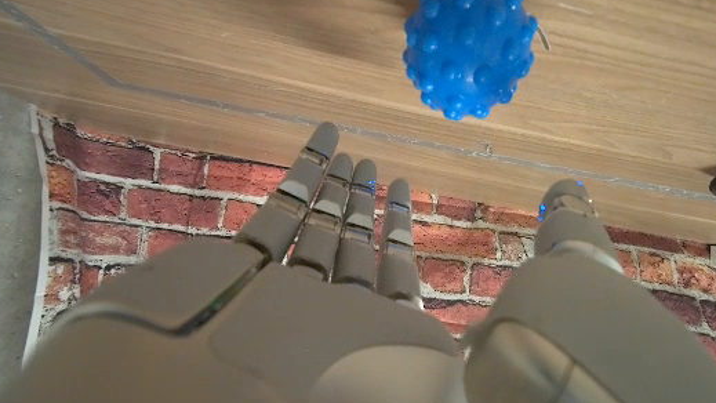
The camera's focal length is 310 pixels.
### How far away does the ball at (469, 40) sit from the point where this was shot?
12cm

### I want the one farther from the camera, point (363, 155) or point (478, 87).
Point (363, 155)

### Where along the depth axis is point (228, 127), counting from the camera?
44cm

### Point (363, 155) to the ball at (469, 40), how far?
33cm

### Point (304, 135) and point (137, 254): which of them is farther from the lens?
Point (137, 254)

